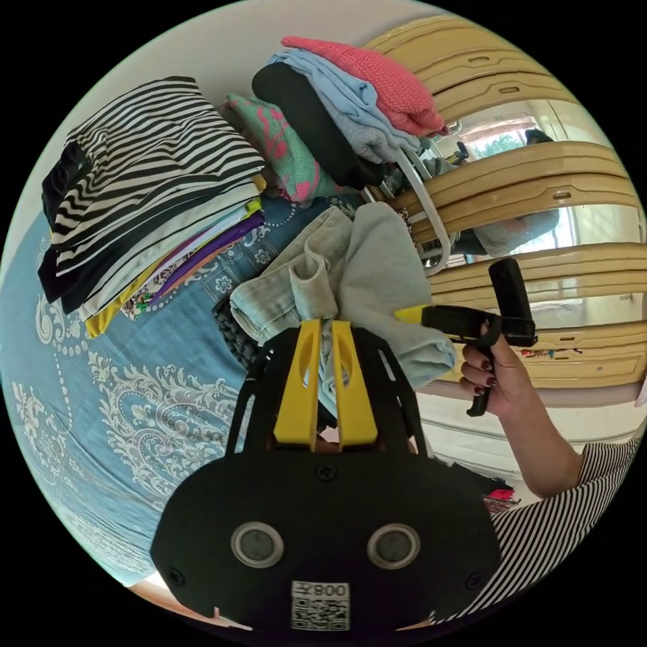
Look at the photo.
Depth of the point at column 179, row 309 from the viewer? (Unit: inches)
14.1
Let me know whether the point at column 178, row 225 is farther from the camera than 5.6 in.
yes
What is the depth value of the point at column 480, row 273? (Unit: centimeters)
58.4
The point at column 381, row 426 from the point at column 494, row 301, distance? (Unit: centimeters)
86.1
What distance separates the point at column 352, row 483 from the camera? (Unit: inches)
1.7
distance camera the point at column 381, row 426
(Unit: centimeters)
6.5
